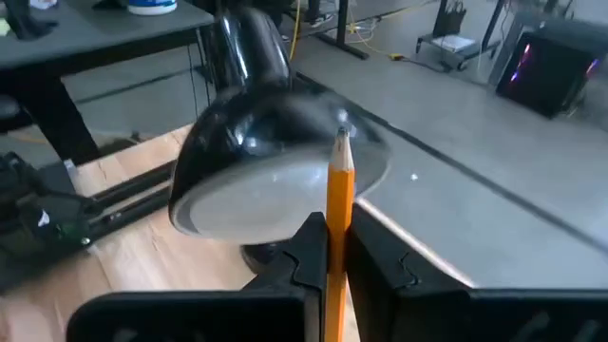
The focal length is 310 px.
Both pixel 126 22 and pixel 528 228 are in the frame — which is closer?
pixel 126 22

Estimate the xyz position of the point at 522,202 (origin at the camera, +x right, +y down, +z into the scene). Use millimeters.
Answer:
(1067, 154, 1528)

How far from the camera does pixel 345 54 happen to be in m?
2.818

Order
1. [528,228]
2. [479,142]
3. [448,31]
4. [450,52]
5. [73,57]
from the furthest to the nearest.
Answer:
1. [448,31]
2. [450,52]
3. [479,142]
4. [528,228]
5. [73,57]

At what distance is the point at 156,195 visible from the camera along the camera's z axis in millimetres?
483

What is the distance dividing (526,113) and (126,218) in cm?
247.0

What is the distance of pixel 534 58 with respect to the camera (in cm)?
204.8

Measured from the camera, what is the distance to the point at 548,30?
6.529 ft

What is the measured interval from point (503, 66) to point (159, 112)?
8.203ft

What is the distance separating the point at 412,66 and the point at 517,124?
38.83 inches

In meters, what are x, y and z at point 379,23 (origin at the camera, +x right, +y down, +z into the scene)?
(0.750, -1.591, 3.283)

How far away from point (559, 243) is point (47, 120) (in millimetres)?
1851

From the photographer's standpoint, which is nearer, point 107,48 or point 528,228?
point 107,48

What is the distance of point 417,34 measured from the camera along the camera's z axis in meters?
3.033

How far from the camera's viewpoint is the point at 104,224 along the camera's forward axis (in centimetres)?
44.0

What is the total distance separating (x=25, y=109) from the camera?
1.955 ft

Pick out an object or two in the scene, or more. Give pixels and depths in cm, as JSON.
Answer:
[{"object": "orange pencil", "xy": [339, 218], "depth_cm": 8.8}, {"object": "black desk lamp", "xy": [275, 171], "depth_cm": 12.7}]

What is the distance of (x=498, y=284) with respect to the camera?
3.973ft
